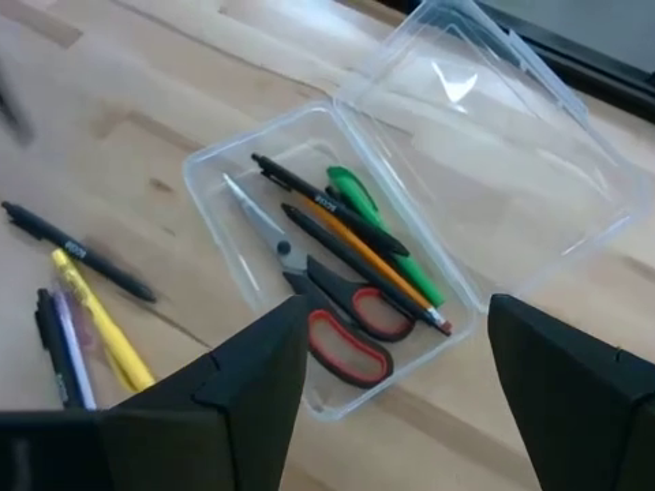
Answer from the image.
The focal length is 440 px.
true distance the green pen located at 359,194 to pixel 520,119: 7 inches
farther item, pixel 336,347 vs pixel 509,60: pixel 509,60
depth of the green pen located at 359,194: 14 inches
pixel 471,21 to pixel 366,307 straight line: 12 inches
point-to-point distance pixel 509,60–pixel 336,347: 12 inches
pixel 471,21 compared to the red-handled scissors located at 332,285, nearer: the red-handled scissors located at 332,285
pixel 543,139 → the orange pencil located at 388,270 length: 8 inches
